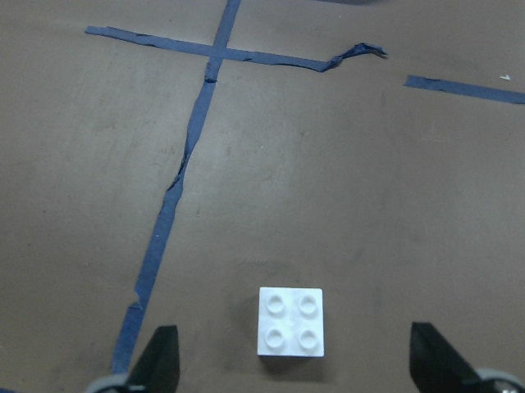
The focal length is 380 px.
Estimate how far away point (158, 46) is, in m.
0.278
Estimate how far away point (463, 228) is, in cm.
22.5
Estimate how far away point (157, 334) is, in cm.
13.7
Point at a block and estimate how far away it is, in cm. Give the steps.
Pixel: (290, 311)
Edges: (290, 288), (290, 355)
Size in pixels = 355 - 288 = 67 px
Physical size ≈ 3.1 cm
Distance from the camera = focal length × physical size / size in pixels = 380 × 3.1 / 67 = 17.6 cm
